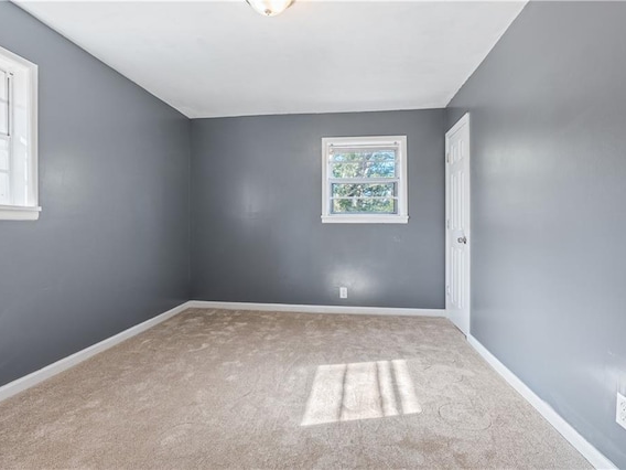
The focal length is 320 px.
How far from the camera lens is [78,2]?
1951 millimetres

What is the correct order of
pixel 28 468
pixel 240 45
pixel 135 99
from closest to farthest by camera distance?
1. pixel 28 468
2. pixel 240 45
3. pixel 135 99

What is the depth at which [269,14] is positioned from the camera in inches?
76.1

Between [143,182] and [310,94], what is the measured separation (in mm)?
1915

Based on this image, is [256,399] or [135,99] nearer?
[256,399]

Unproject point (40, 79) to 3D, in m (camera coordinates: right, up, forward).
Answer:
(-1.81, 1.02, 2.11)

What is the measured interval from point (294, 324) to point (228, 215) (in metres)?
1.63

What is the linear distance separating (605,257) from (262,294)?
332 centimetres

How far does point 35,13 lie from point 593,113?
320cm

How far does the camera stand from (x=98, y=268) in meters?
2.63

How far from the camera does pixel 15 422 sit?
1687mm

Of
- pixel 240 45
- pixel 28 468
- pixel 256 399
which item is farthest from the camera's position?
pixel 240 45

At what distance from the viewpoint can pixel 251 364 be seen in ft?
7.95

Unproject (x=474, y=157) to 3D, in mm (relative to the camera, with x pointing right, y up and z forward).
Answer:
(1400, 675, 2791)

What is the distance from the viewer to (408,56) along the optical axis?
257 centimetres

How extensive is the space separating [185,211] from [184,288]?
0.96 meters

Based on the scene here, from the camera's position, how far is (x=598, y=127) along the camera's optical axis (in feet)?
4.54

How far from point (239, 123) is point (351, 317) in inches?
108

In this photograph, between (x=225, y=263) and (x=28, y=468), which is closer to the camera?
(x=28, y=468)

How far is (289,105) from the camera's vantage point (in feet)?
12.0

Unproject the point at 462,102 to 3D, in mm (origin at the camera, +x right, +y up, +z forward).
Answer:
(1435, 1278, 3094)

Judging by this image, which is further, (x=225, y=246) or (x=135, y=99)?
(x=225, y=246)

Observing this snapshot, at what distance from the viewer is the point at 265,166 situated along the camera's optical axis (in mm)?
3994
